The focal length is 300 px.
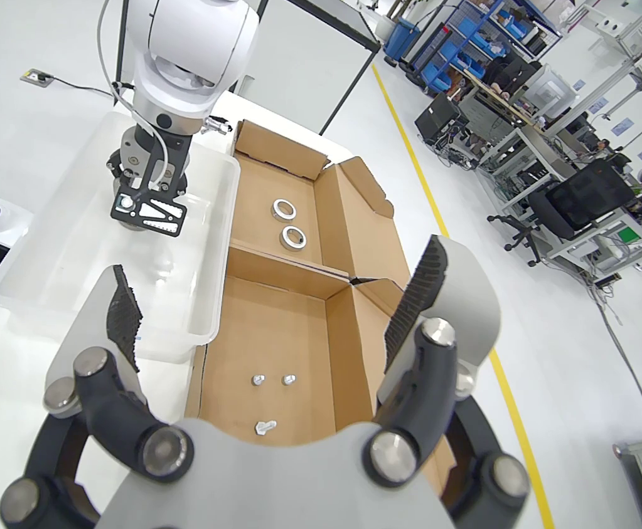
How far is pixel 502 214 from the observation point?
3671mm

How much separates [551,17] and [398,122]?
141.72 inches

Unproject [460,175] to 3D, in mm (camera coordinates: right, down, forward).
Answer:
(1622, -1057, 3670)

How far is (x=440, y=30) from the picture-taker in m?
4.957

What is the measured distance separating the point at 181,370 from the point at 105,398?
0.317m

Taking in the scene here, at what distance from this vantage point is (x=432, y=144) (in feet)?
12.250

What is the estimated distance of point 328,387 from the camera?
0.445m

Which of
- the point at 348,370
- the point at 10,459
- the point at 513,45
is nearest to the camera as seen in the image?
the point at 10,459

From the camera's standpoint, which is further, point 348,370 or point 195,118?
point 348,370

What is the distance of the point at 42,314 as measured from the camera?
0.761 feet

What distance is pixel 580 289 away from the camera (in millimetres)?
3604

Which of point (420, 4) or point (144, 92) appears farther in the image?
point (420, 4)

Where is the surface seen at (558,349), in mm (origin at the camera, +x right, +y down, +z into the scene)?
(1890, 679, 2567)

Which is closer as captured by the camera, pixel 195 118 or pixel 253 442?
pixel 195 118

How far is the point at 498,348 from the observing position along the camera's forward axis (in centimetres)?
215.2

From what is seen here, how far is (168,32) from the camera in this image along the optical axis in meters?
0.218

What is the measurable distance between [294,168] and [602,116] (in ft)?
17.352

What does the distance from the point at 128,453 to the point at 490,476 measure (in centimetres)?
7.9

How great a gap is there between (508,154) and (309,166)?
4.667 m

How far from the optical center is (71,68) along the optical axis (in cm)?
132.5

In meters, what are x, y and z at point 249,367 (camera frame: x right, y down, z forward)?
(-0.097, 0.136, 0.394)

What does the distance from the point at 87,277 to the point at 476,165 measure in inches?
182.73

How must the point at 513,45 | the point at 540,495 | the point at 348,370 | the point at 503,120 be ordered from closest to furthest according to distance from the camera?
the point at 348,370, the point at 540,495, the point at 503,120, the point at 513,45
